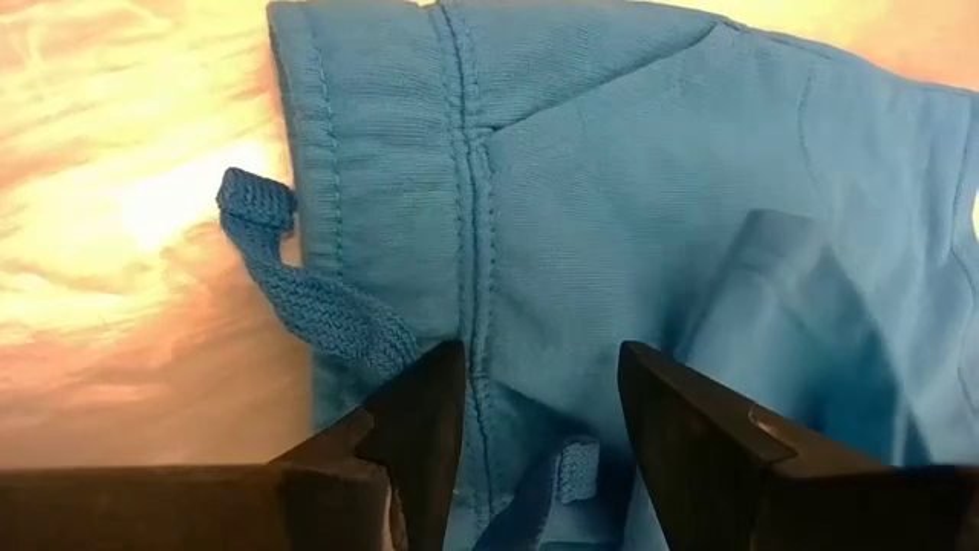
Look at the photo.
Would someone who claims the drawstring located at (331, 314) lies right of the image centre be mistaken?
=> yes
If the gripper needs to retreat from the drawstring located at (331, 314), does it go left or right from the camera's viewpoint?
=> right
